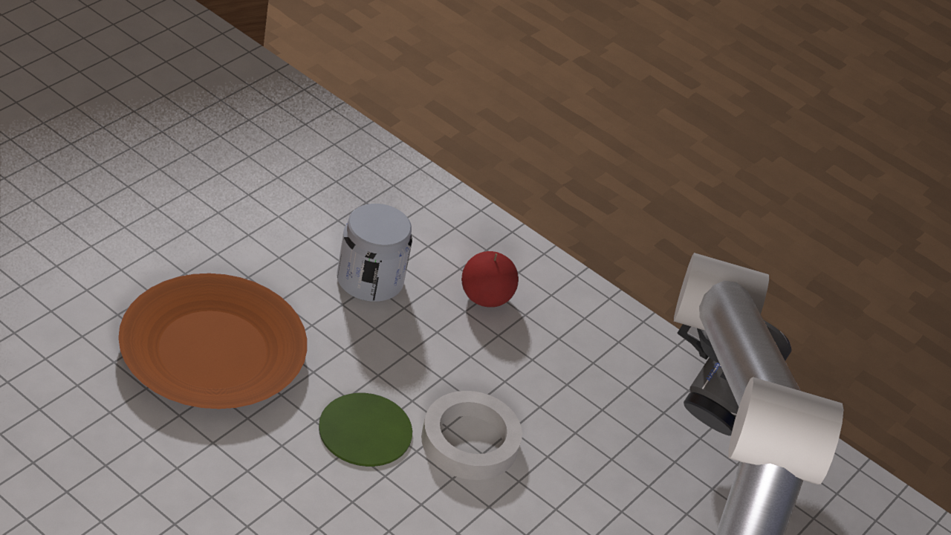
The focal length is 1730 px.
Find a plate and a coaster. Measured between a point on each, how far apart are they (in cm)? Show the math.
Plate: at (212, 340), depth ≈ 197.5 cm
Coaster: at (365, 429), depth ≈ 191.7 cm
Difference across the image ≈ 20.3 cm
Depth difference = 197.5 - 191.7 = 5.8 cm
Straight-line distance = √(difference across the image² + depth difference²) = √(20.3² + 5.8²) = 21.1 cm
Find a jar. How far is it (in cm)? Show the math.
Location: (374, 253)
Edges: (365, 299), (384, 204)
Size in the image = √((384 - 365)² + (299 - 204)²) = 97 px
Actual size ≈ 11.5 cm
Distance from the camera = focal length · actual size / size in the image = 1730 · 11.5 / 97 = 205.1 cm
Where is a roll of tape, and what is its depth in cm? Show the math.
Location: (463, 459)
Edges: (424, 421), (518, 448)
Size in the image = √((518 - 424)² + (448 - 421)²) = 98 px
Actual size ≈ 10.8 cm
Distance from the camera = focal length · actual size / size in the image = 1730 · 10.8 / 98 = 190.7 cm
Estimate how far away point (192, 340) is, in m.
1.969
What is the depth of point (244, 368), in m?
1.952
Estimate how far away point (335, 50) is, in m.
3.615
